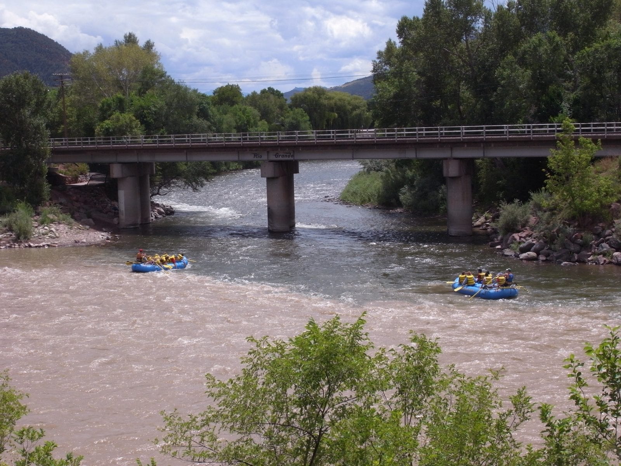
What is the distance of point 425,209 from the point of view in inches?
2400

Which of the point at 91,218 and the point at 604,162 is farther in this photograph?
the point at 91,218

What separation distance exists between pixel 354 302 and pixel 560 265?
13.7 meters

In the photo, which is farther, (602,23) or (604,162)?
(602,23)

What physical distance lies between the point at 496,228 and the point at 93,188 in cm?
3734

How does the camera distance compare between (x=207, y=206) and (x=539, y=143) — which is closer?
(x=539, y=143)

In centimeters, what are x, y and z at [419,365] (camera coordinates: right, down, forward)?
(193, 235, 1209)

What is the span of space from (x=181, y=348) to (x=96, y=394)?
4.41 metres

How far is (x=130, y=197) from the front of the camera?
56.3 m

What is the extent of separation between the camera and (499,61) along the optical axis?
201ft

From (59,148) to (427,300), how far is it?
39852mm

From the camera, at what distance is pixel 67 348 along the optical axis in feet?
78.8

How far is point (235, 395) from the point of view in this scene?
11695 millimetres

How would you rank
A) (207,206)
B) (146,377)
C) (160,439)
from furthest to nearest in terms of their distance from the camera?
(207,206) → (146,377) → (160,439)

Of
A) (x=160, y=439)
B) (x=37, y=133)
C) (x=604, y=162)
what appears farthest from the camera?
(x=37, y=133)

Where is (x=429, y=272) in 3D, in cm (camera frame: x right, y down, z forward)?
(625, 208, 3562)

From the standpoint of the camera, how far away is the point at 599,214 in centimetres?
3875

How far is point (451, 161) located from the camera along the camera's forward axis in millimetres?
47688

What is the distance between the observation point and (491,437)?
36.8ft

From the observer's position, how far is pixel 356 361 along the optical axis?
35.6 feet

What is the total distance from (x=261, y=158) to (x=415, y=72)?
67.5 ft

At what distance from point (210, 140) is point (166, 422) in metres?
54.5

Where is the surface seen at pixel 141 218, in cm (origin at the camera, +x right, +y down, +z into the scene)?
(-1453, -125, 5866)
